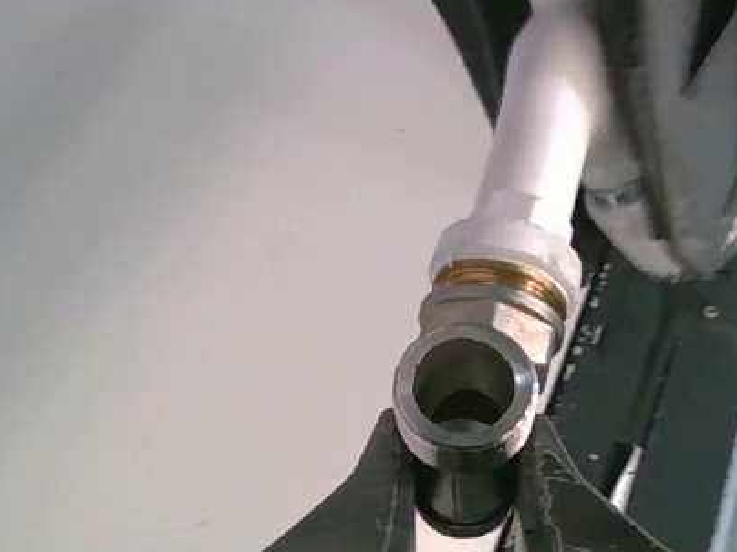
please estimate depth for the surface at <170, 507>
Give it in centimeters.
Answer:
approximately 35.1 centimeters
Determine whether the surface at <500, 478> or the surface at <135, 146> is closer to the camera.
Answer:
the surface at <500, 478>
Relative to the camera, is the surface at <405, 144> nearer than the surface at <542, 332>? (Y/N)
Answer:
N
Estimate depth: the surface at <329, 144>. Give it in centimeters.
Answer:
approximately 43.7 centimeters
Estimate the camera's range to the surface at <517, 365>. Give it in centimeters.
Answer:
approximately 10.8 centimeters
need distance the surface at <405, 144> to the surface at <329, 144>
Give it in centimeters.
Answer:
approximately 4.4 centimeters
